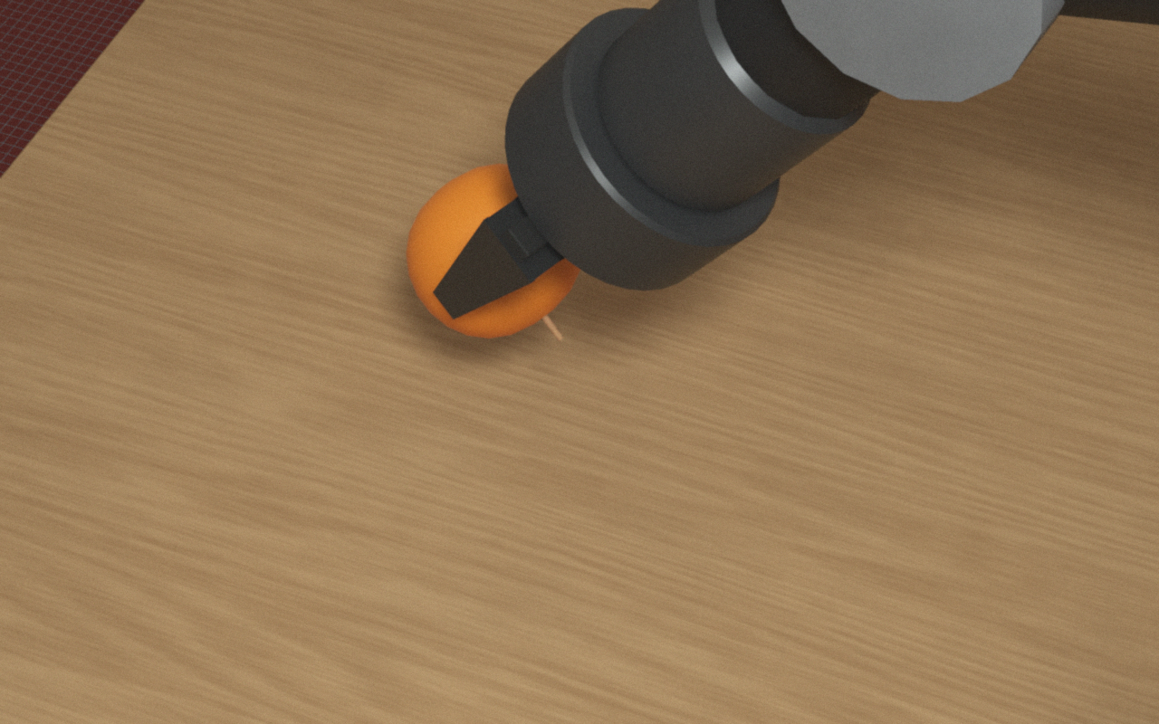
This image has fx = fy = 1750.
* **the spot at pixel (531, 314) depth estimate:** 23.8 inches
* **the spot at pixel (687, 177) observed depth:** 20.0 inches
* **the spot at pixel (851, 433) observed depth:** 26.8 inches
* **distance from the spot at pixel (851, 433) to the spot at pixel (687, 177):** 8.1 inches
